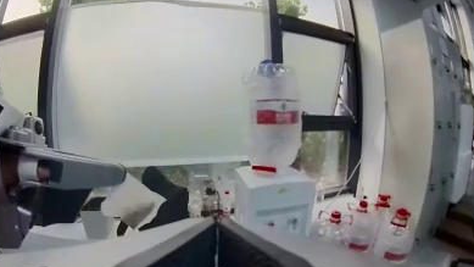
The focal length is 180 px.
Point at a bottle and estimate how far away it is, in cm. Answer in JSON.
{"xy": [271, 83], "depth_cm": 69.0}
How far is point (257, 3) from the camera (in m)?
1.320
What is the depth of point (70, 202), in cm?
15.9
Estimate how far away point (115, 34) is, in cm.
113.5
